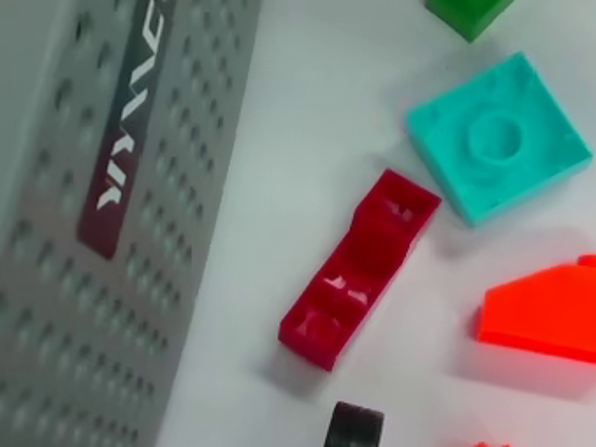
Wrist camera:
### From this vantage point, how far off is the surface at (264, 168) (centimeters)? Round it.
About 28 centimetres.

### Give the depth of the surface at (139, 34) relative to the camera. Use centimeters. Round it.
About 17 centimetres.

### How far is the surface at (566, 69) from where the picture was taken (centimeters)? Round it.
About 28 centimetres.

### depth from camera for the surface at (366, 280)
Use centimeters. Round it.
About 26 centimetres.

